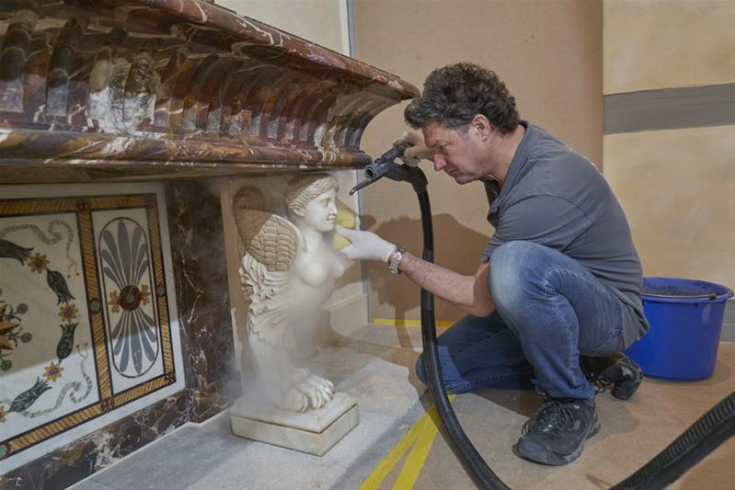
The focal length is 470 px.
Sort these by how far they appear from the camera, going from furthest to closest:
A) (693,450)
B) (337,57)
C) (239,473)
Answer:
(239,473)
(337,57)
(693,450)

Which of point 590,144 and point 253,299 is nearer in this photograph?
point 253,299

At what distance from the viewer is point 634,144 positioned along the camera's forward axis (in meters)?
1.96

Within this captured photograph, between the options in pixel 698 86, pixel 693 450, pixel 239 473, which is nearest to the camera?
pixel 693 450

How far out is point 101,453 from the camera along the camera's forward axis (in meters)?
1.30

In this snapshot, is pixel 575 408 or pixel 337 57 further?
pixel 575 408

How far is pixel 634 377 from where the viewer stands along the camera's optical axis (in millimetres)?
1589

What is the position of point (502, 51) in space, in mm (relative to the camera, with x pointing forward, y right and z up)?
(2184, 630, 899)

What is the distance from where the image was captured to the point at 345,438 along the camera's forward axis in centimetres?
143

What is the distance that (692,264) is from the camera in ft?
6.38

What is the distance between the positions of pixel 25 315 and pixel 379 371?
4.04 ft

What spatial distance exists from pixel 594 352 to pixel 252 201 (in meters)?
1.12

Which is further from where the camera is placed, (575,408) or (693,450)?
(575,408)

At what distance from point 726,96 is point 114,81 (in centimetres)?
213

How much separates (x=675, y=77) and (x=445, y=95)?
3.70ft

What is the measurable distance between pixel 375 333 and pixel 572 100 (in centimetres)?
146

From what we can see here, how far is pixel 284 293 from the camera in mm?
1395

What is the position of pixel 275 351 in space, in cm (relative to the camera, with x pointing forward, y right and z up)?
(143, -28, -33)

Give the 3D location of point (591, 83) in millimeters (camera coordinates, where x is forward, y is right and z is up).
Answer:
(2066, 989, 713)

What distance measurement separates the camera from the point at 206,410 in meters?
1.58

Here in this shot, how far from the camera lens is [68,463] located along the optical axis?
4.01ft

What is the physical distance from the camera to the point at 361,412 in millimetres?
1593

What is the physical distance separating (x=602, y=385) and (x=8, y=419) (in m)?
1.77
